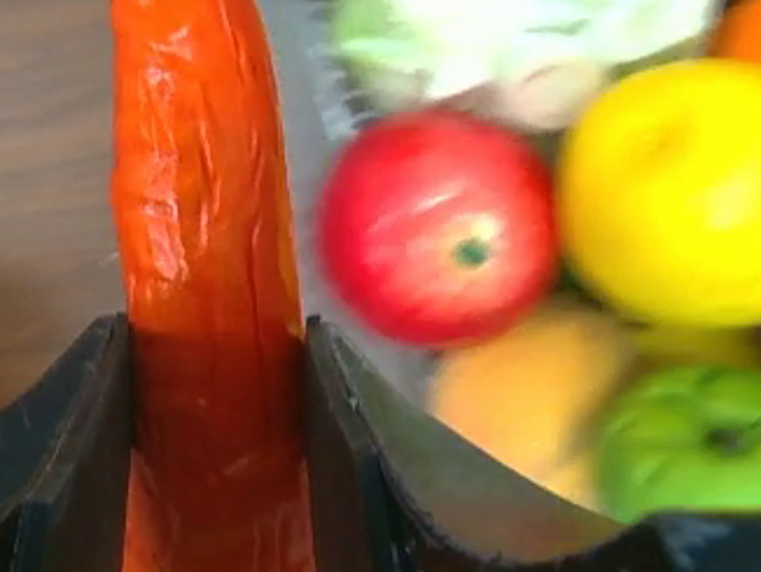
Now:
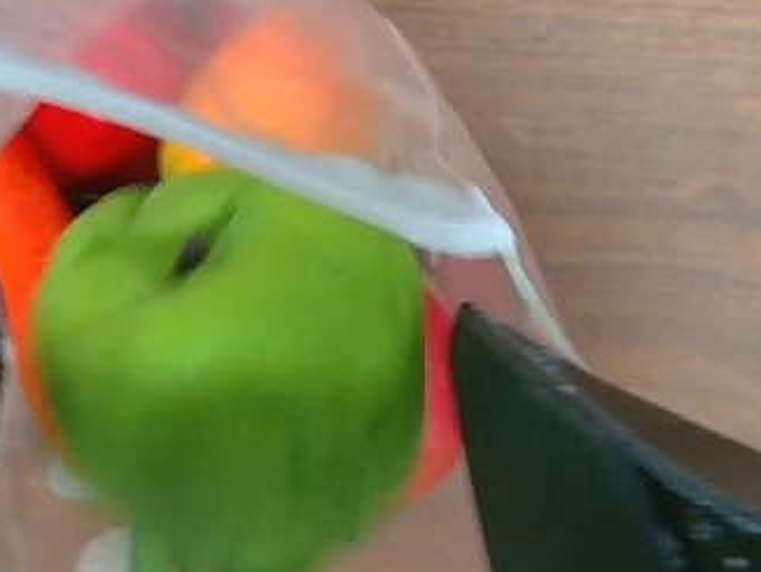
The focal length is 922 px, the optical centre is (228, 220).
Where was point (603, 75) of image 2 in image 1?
out of view
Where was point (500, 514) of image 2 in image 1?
on the gripper
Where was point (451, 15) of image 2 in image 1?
out of view
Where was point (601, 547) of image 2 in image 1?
on the gripper
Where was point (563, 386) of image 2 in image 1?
on the gripper
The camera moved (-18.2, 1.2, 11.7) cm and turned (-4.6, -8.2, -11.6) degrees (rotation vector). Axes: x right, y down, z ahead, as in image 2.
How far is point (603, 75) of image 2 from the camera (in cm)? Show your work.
Same point in image 1: out of view, so can't triangulate
Depth by eye: about 29.9 cm
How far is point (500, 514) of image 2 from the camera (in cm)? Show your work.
Same point in image 1: it moves with the camera, so can't triangulate
Depth by eye: about 12.3 cm
